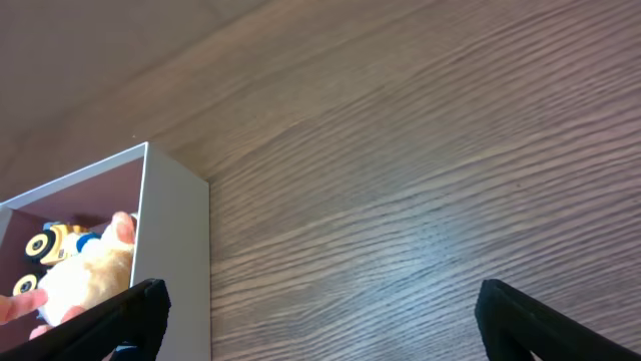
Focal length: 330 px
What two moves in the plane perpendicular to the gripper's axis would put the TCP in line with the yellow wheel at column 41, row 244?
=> The gripper should go 11 inches left and 5 inches down.
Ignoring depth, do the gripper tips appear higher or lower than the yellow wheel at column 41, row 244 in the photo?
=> The gripper tips are lower in the photo.
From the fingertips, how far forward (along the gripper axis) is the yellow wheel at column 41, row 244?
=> The yellow wheel at column 41, row 244: 8 inches.
